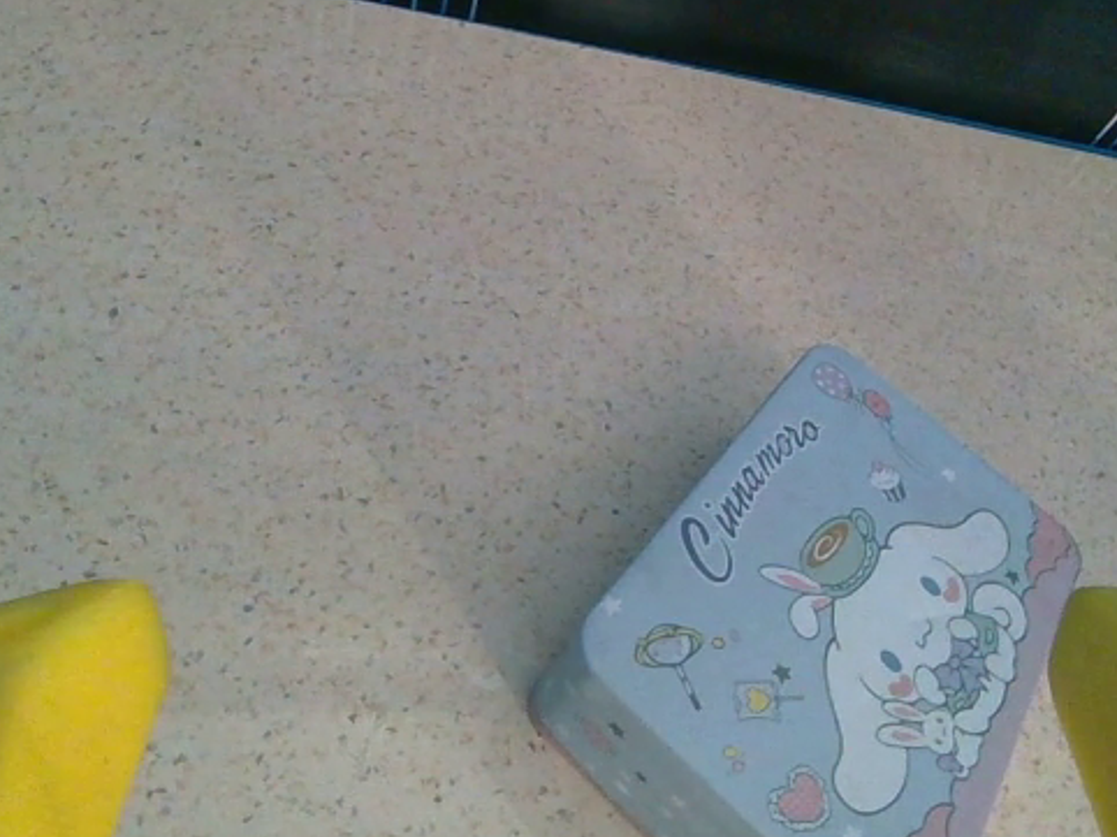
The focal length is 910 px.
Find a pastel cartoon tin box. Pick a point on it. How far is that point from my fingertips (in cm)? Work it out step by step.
Where the fingertips would meet: at (605, 631), depth: about 9.3 cm
Pastel cartoon tin box: at (802, 682), depth: about 27.5 cm
Forward = object depth - fingertip depth = 27.5 - 9.3 = 18.2 cm
Right of the fingertips: about 6.3 cm
Down from the fingertips: about 8.3 cm
Straight-line distance = sqrt(forward^2 + right^2 + down^2) = sqrt(18.2^2 + 6.3^2 + 8.3^2) = 21.0 cm
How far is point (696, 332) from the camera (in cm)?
45.4
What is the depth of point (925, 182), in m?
0.599
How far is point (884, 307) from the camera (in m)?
0.508
